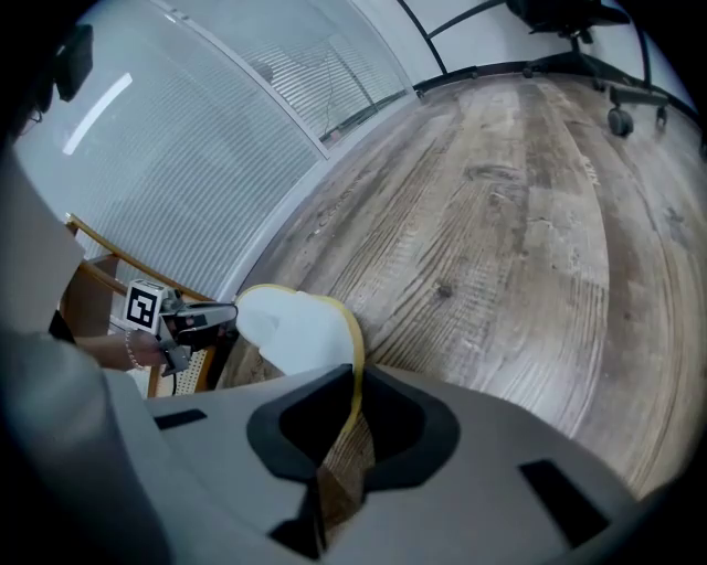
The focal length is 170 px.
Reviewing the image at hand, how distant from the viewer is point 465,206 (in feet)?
0.559

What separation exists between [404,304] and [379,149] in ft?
1.832

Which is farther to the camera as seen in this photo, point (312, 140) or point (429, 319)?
point (312, 140)

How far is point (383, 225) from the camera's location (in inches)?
9.56

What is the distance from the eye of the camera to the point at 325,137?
24.04 inches

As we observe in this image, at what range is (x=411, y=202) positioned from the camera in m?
0.232

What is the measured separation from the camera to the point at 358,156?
0.548 meters

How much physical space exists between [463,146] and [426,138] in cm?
14.5

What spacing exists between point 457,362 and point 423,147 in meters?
0.436

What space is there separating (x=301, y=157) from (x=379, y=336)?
810 millimetres

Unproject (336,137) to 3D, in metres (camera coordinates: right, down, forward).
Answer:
(-0.089, -0.719, 0.639)

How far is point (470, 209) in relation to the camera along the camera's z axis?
165mm

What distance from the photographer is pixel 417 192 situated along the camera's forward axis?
0.236 m

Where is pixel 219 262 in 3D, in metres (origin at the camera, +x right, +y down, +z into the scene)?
(-0.537, -0.097, 0.549)

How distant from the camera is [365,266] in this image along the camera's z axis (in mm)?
224

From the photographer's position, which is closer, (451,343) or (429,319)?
(451,343)

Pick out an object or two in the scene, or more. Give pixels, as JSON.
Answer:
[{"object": "slipper", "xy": [293, 331]}]

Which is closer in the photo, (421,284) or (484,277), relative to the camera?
(484,277)
